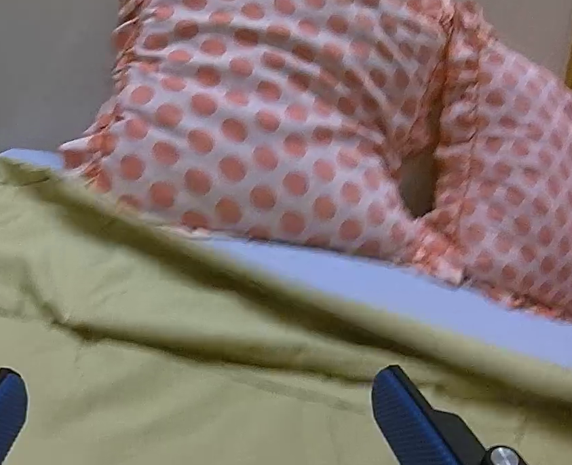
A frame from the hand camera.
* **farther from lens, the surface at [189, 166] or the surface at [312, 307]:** the surface at [189, 166]
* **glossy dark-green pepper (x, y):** no glossy dark-green pepper in this image
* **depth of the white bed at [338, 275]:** 45 centimeters
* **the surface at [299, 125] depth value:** 47 centimeters
